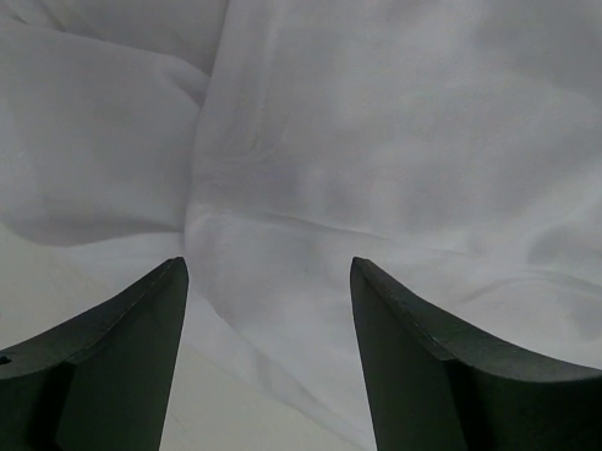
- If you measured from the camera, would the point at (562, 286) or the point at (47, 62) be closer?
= point at (47, 62)
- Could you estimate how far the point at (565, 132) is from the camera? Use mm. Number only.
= 189
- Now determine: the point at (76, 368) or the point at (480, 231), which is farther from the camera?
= point at (480, 231)
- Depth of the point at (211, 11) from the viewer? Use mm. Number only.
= 159
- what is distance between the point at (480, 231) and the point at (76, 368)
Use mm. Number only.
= 180
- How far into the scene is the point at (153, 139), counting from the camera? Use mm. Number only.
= 181
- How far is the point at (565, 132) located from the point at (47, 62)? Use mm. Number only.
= 196
